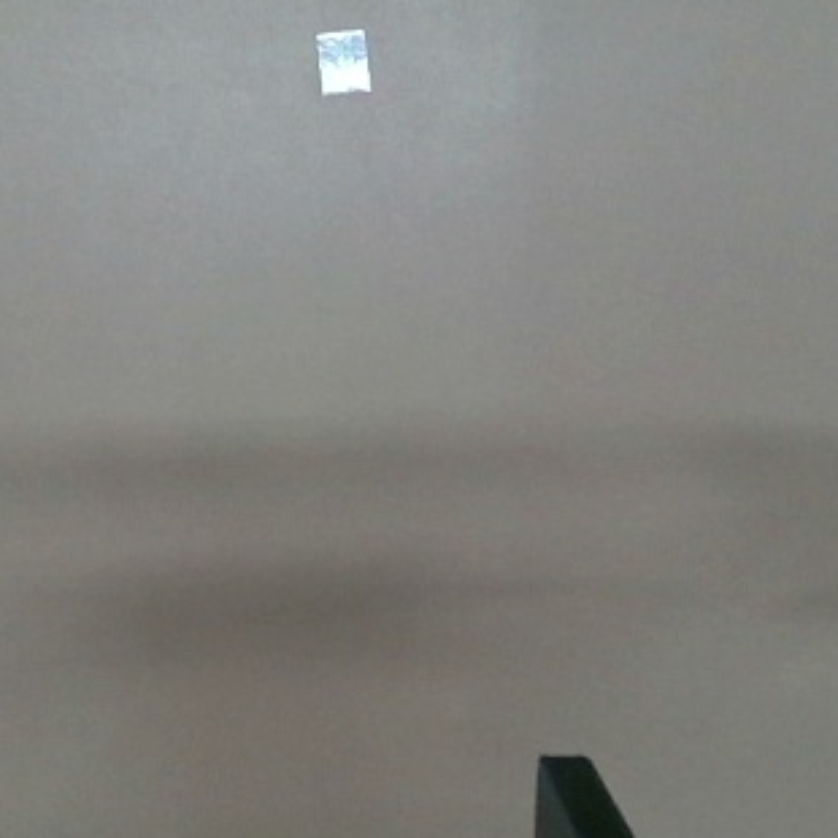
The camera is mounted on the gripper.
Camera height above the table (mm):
536
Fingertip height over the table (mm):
384
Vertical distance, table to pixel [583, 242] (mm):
0
